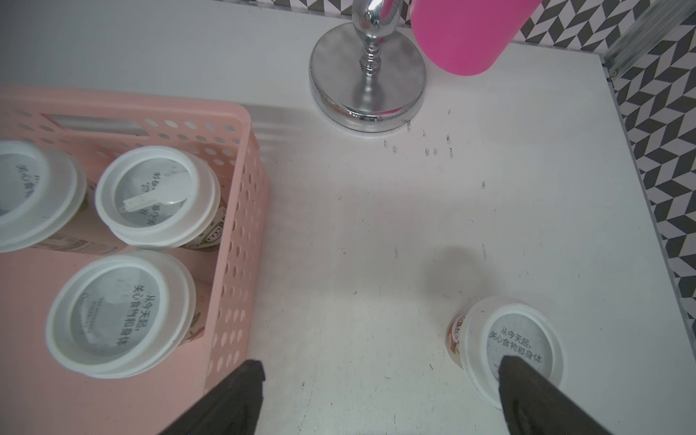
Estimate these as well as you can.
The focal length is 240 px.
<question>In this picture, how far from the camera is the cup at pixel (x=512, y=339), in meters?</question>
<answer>0.180 m</answer>
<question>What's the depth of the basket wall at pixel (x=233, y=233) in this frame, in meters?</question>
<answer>0.165 m</answer>
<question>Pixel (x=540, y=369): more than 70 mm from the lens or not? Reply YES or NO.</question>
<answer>YES</answer>
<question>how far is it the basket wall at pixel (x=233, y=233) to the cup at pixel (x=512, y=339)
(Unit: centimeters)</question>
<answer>21.2 cm</answer>
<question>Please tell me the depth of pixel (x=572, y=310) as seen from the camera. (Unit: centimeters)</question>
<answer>26.3 cm</answer>
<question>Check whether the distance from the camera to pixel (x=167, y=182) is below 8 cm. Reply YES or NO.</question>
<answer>NO</answer>
